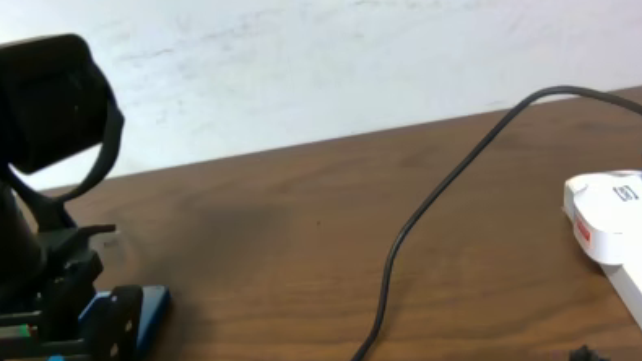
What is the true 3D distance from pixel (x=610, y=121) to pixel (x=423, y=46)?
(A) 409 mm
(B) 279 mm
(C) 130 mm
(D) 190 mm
(D)
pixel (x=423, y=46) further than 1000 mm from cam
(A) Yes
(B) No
(B)
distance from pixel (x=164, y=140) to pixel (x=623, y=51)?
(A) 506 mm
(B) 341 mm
(A)
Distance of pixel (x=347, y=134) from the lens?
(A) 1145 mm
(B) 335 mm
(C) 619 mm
(C)
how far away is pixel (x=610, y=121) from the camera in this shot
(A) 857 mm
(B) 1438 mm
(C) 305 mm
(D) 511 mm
(D)
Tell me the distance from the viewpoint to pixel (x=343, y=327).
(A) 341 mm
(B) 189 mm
(A)
